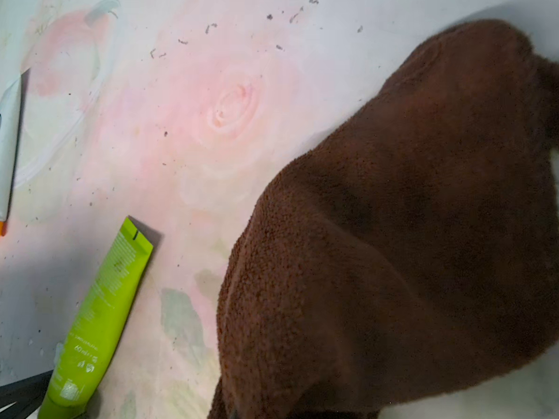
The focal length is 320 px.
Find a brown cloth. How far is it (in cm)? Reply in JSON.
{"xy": [393, 222], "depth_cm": 11.1}
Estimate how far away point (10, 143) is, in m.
0.35
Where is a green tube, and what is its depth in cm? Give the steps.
Position in the image: (95, 331)
Endpoints: (75, 320), (119, 338)
Size in pixels = sqrt((119 - 75)^2 + (338 - 320)^2) = 48 px
Real size: about 3.3 cm
Depth = focal length * real size / size in pixels = 320 * 3.3 / 48 = 22.0 cm
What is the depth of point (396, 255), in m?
0.11
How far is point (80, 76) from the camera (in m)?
0.30
